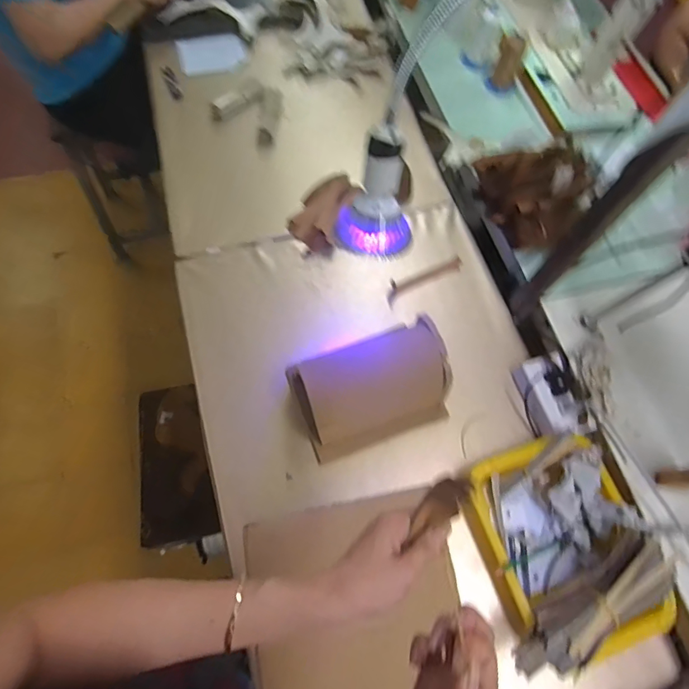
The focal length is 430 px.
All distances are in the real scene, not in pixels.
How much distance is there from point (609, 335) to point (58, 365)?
152.6cm

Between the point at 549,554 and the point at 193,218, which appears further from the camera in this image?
the point at 193,218

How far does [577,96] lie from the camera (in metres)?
0.916

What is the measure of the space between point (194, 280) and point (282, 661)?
0.557m

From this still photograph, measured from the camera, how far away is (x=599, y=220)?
1.706 feet

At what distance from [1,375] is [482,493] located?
1.477 meters

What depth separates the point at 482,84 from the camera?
91.7 centimetres

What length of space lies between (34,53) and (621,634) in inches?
53.68

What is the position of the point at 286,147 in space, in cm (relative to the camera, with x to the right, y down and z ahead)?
(-11.6, -39.6, 86.7)

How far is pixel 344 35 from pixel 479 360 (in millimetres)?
751

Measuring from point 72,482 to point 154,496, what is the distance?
2.368 feet

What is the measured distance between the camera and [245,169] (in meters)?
0.851

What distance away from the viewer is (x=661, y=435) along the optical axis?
0.655 metres

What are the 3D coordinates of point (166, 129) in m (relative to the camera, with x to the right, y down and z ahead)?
(-0.354, -0.427, 0.855)

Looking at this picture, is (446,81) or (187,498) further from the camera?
(446,81)

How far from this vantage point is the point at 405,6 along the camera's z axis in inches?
39.69

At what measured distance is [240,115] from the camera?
86.3 centimetres

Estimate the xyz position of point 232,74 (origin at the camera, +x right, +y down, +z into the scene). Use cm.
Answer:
(-23.5, -56.7, 90.6)

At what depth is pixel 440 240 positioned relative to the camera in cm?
78.2

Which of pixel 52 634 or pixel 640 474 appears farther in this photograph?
pixel 640 474

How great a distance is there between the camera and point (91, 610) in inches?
11.65

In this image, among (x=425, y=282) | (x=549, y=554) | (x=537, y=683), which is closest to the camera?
(x=537, y=683)

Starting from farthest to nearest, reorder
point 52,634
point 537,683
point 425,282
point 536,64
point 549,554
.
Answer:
point 536,64, point 425,282, point 549,554, point 537,683, point 52,634
